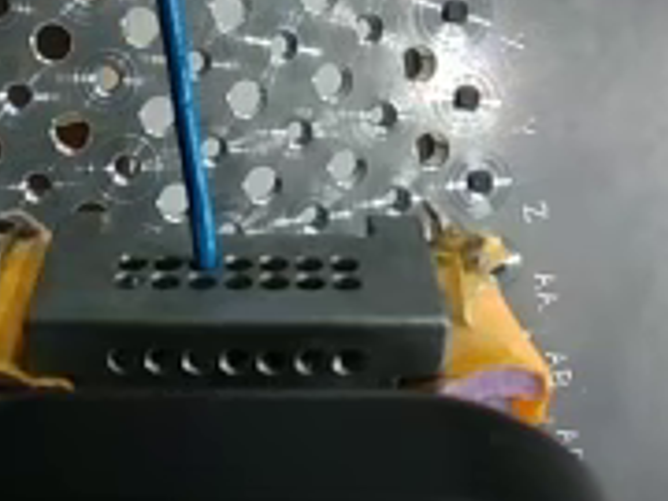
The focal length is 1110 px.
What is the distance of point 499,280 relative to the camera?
268mm

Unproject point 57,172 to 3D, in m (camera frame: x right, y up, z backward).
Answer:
(-0.061, 0.017, -0.240)

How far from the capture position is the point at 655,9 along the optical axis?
26.1 cm

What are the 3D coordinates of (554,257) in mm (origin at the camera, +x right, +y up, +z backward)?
(52, -2, -269)

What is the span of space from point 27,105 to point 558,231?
0.414ft

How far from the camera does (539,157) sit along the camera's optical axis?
0.263 m

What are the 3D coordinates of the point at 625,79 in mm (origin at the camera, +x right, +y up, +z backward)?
(67, 40, -263)

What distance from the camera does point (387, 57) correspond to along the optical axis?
0.822ft

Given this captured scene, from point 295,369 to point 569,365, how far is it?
178 mm

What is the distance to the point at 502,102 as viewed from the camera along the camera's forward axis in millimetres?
258

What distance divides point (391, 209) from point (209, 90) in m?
0.051

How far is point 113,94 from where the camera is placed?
0.783 feet

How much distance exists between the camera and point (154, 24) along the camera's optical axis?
0.237m

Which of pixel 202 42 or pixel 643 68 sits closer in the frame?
pixel 202 42

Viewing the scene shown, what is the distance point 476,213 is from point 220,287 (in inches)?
6.22

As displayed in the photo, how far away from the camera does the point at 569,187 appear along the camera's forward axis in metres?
0.266

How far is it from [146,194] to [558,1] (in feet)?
0.338

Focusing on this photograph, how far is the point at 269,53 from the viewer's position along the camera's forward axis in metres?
0.244

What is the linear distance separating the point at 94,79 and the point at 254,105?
3.6 cm
